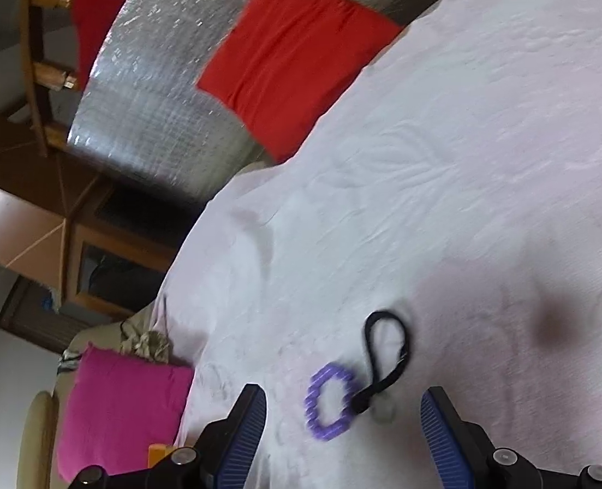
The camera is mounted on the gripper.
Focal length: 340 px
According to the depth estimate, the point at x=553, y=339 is 0.112 metres from the camera.
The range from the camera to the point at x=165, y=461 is 0.068 metres.
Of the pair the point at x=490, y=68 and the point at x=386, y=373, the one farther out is the point at x=490, y=68.
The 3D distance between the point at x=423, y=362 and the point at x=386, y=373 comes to 0.029 metres.
